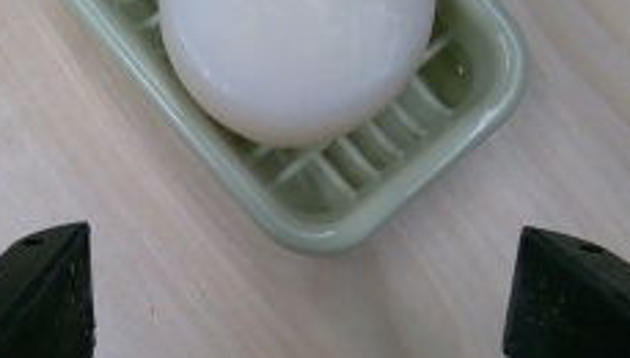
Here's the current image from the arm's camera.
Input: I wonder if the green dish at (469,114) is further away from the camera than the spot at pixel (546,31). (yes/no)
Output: No.
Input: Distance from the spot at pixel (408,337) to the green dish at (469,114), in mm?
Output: 72
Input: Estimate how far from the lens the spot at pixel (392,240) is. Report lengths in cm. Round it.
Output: 19
